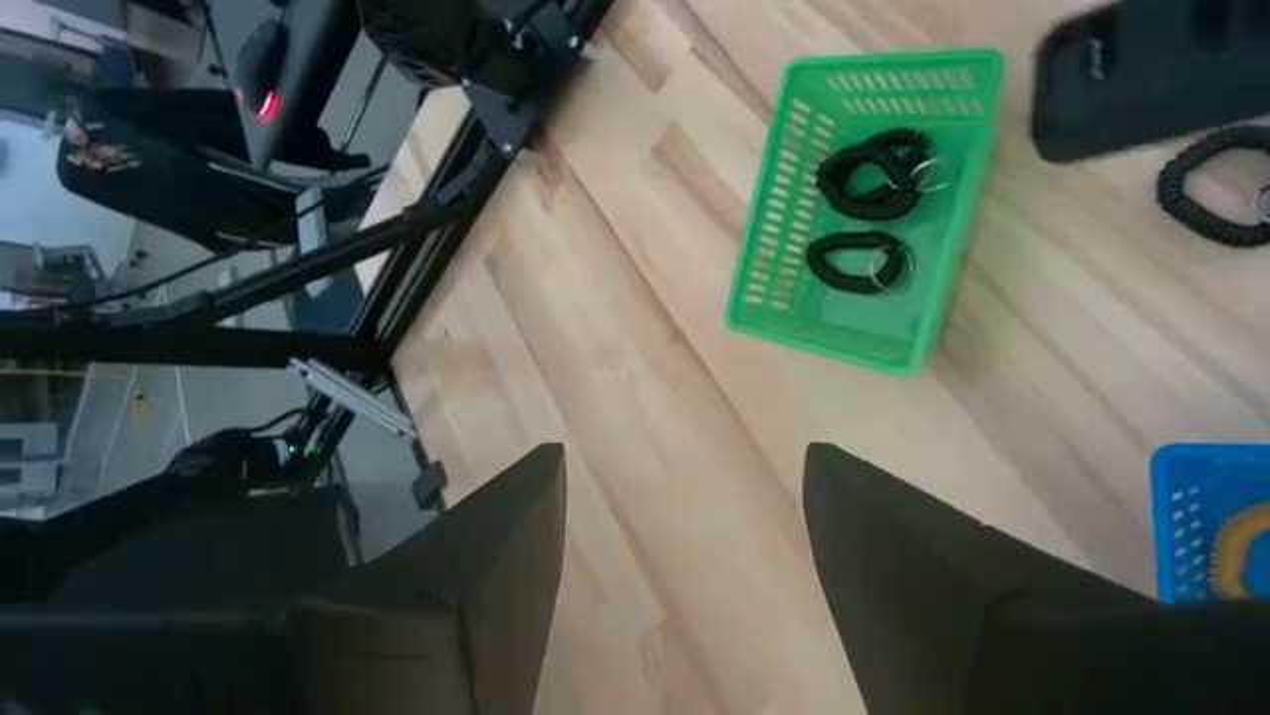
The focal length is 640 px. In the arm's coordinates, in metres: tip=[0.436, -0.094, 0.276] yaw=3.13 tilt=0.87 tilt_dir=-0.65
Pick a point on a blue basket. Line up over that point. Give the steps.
Blue basket: pixel (1211, 477)
Going straight down, the gripper lands at: (1048, 446)
Error right in the image ≈ 0.058 m
Error up in the image ≈ -0.012 m
Image right, in the arm's axes = (cos(yaw), sin(yaw)) = (cos(3.13), sin(3.13)) = (-1.000, 0.012)
Image up, in the arm's axes = (-sin(yaw), cos(yaw)) = (-0.012, -1.000)
Move = error right × image right + error up × image up = 0.058 × (-1.000, 0.012) + (-0.012) × (-0.012, -1.000) = (-0.058, 0.013) m
Target = tip + move = (0.436, -0.094) + (-0.058, 0.013) = (0.378, -0.081) m
Length of the move = √((-0.058)² + 0.013²) = 0.059 m
Lined up before moving (within 0.02 m)? 0.059 ≥ 0.02, so no
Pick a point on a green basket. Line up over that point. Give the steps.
Green basket: pixel (862, 96)
Going straight down, the gripper lands at: (1048, 446)
Error right in the image ≈ -0.068 m
Error up in the image ≈ 0.190 m
Image right, in the arm's axes = (cos(yaw), sin(yaw)) = (cos(3.13), sin(3.13)) = (-1.000, 0.012)
Image up, in the arm's axes = (-sin(yaw), cos(yaw)) = (-0.012, -1.000)
Move = error right × image right + error up × image up = -0.068 × (-1.000, 0.012) + 0.190 × (-0.012, -1.000) = (0.066, -0.191) m
Target = tip + move = (0.436, -0.094) + (0.066, -0.191) = (0.502, -0.285) m
Length of the move = √(0.066² + (-0.191)²) = 0.202 m
Lined up before moving (within 0.02 m)? 0.202 ≥ 0.02, so no
